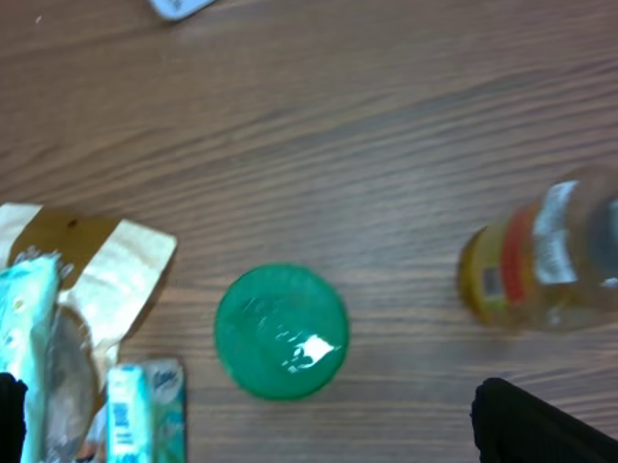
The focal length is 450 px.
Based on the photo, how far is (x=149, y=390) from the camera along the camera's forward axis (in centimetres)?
24.6

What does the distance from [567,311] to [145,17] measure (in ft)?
1.159

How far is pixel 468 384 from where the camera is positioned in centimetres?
27.8

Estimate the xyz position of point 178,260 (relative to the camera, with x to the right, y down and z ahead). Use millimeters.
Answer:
(-93, 20, 308)

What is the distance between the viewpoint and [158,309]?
0.991 feet

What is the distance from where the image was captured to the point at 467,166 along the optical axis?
11.99 inches

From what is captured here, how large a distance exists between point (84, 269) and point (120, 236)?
34mm

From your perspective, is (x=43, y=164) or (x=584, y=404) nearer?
(x=584, y=404)

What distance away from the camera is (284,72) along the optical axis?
1.082 ft

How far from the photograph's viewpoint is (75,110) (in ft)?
1.115

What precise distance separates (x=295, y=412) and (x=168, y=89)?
25.1cm

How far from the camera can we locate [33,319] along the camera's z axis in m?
0.243

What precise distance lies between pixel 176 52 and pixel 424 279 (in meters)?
0.251

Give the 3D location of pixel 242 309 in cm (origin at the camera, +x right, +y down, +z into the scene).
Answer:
(-3.2, 3.8, 21.2)

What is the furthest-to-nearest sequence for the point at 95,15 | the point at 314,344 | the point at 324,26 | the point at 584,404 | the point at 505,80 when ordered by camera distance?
the point at 95,15 → the point at 324,26 → the point at 505,80 → the point at 584,404 → the point at 314,344

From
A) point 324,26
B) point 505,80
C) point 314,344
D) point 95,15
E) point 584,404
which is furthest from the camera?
point 95,15

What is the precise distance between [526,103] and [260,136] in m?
0.178

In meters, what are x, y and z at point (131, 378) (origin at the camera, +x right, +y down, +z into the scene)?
(-0.099, 0.082, 0.239)

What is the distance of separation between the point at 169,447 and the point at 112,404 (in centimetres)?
4.8

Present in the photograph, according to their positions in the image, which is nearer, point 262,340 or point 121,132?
point 262,340

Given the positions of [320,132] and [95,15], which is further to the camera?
[95,15]

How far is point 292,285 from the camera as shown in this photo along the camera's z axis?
214 mm

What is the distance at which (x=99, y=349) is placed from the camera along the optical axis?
0.284m
